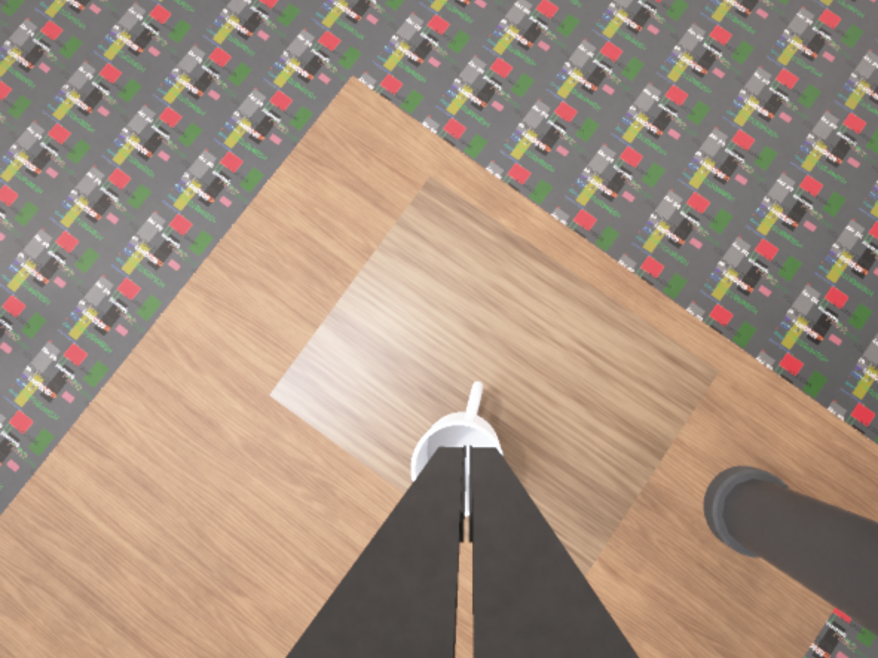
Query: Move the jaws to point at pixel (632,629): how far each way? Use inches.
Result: Shift 6.8 inches right and 12.3 inches down.
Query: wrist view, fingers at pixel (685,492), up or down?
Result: Down, toward pixel (685,492).
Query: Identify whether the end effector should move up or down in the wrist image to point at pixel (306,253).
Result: Go up to aim at pixel (306,253).
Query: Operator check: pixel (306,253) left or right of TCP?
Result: I'd say left.
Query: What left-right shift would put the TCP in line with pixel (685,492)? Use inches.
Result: Around 9.2 inches right.
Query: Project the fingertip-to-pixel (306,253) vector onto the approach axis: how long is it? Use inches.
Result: 14.2 inches forward.
